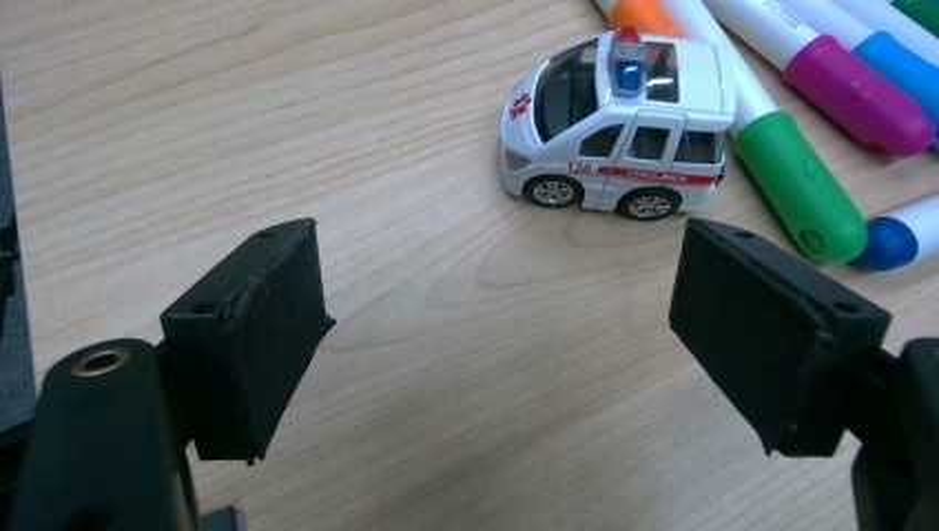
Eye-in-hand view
Q1. Can you tell whether the toy ambulance at <618, 127> is broader than 150 mm?
A1. no

